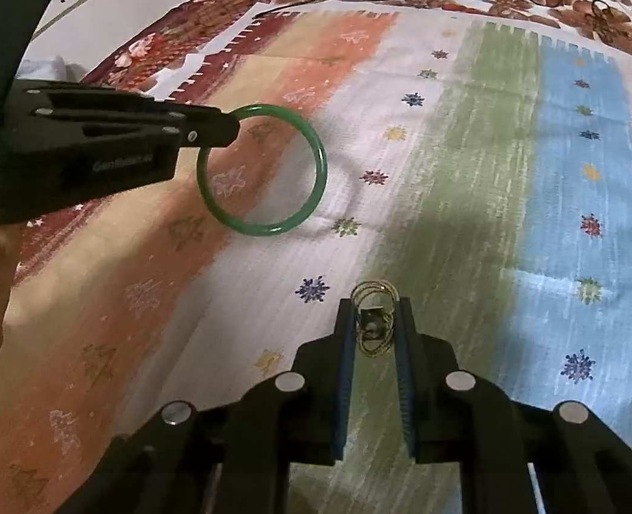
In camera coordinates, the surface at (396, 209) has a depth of 28.4 centimeters.
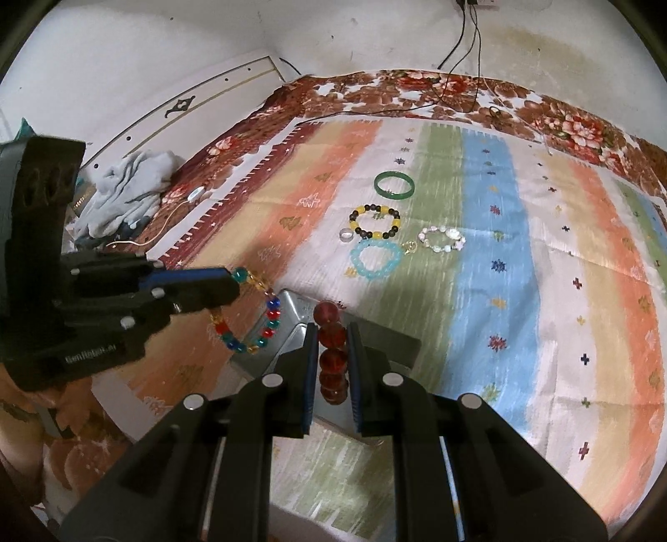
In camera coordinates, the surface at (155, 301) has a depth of 10.0 centimeters.
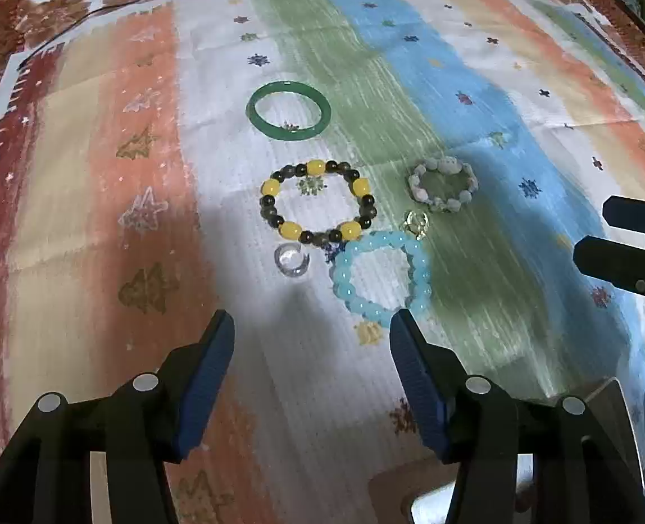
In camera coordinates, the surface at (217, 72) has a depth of 30.5 centimeters.
